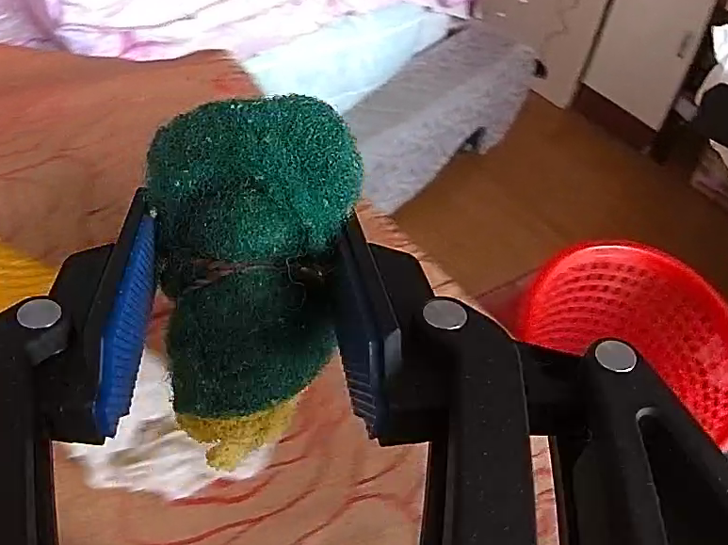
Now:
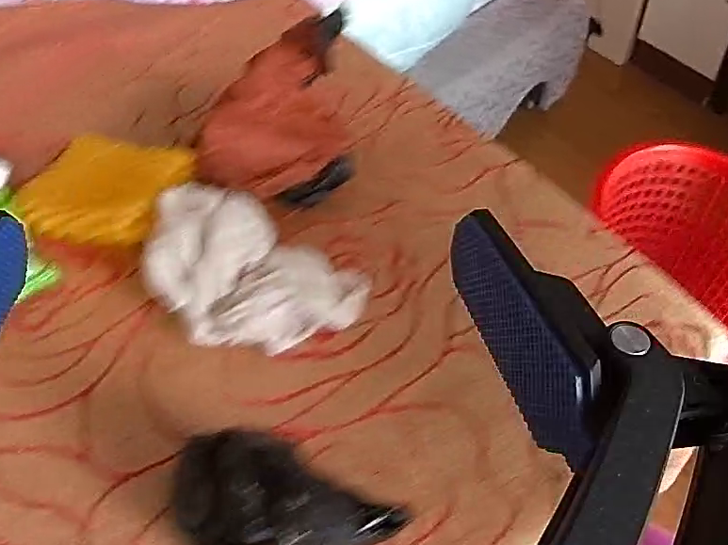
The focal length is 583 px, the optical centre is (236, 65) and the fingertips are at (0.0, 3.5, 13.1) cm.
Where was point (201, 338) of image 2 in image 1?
[99, 482]
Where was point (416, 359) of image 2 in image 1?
[321, 506]
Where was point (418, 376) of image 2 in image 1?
[322, 525]
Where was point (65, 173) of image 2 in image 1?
out of view
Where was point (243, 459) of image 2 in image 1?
out of view
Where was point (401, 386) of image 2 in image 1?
[304, 534]
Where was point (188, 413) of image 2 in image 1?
out of view
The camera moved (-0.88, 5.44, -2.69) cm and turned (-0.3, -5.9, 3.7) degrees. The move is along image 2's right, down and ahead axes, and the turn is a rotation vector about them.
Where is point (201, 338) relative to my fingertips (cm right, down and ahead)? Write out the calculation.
Same point in image 1: (99, 482)
Lens distortion: too large to triangulate
Estimated depth ~ 20.5 cm
Right of the camera ~ -1.3 cm
Down from the camera ~ 10.4 cm
From the fingertips = (right, down, depth) - fingertips = (-1.3, 10.4, 20.5) - (0.0, 3.5, 13.1) = (-1.3, 6.9, 7.4) cm
Between the fingers? no
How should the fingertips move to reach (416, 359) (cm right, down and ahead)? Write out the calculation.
Same point in image 1: (321, 506)
Lens distortion: too large to triangulate
Estimated depth ~ 20.5 cm
Right of the camera ~ 7.3 cm
Down from the camera ~ 11.8 cm
From the fingertips = (right, down, depth) - fingertips = (7.3, 11.8, 20.5) - (0.0, 3.5, 13.1) = (7.3, 8.3, 7.4) cm
Between the fingers? no
